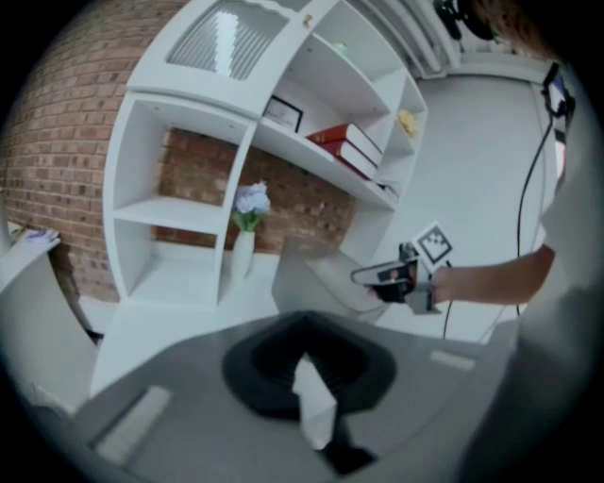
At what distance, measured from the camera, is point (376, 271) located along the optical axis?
240 mm

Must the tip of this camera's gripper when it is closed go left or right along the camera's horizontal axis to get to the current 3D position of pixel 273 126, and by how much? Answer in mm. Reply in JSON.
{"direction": "left", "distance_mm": 74}

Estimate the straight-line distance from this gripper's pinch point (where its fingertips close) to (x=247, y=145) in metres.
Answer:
0.316

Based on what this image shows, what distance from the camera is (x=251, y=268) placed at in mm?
636

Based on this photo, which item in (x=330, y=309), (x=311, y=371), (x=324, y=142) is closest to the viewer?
(x=330, y=309)

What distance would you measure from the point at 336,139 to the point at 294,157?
0.158 m

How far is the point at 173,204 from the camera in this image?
32.9 centimetres

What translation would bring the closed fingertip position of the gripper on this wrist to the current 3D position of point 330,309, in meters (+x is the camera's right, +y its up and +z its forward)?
(0.046, -0.080, 0.154)

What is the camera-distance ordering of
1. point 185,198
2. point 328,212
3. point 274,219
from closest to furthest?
1. point 185,198
2. point 274,219
3. point 328,212

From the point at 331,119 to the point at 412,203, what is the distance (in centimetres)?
72.7

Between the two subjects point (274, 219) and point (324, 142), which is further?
point (274, 219)

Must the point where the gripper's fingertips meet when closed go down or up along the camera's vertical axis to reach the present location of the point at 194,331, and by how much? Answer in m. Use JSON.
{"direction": "down", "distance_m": 0.176}

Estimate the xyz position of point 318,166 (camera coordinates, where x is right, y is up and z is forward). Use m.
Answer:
(0.052, 0.266, 0.456)

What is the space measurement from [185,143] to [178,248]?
0.398m

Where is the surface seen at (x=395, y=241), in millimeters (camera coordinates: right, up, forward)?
(648, 14, 894)

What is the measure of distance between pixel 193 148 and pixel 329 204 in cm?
70.6

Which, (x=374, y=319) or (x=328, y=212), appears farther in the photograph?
(x=328, y=212)

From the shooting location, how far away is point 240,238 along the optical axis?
46.8 cm

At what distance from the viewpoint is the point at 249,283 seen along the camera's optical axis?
54.2 centimetres

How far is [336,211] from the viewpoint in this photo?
2.794ft

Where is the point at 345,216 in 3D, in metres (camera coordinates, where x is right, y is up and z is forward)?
(0.280, 0.176, 0.908)

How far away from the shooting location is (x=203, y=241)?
0.556 metres

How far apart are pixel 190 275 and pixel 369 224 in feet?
2.884

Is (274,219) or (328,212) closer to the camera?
(274,219)

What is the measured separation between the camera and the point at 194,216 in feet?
1.005

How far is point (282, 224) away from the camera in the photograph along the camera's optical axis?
715 mm

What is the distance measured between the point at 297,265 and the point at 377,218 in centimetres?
57.7
